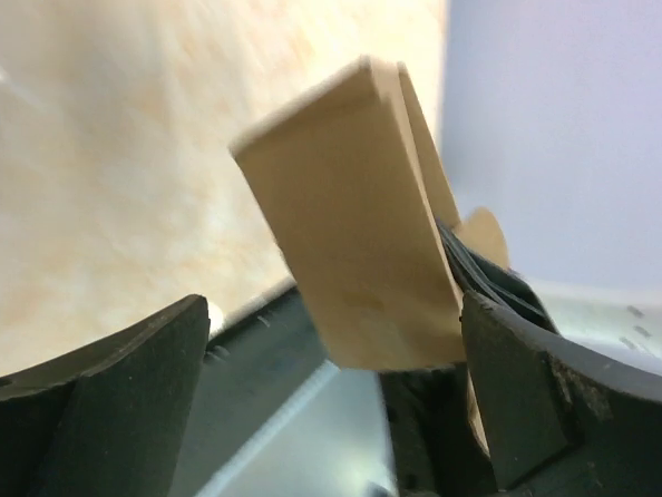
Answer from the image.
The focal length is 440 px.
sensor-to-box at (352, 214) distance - 0.152 meters.
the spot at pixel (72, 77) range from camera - 0.221 meters.
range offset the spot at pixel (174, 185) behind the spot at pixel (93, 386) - 0.207 meters.
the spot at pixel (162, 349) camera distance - 0.110 meters.
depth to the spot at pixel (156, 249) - 0.285 meters.
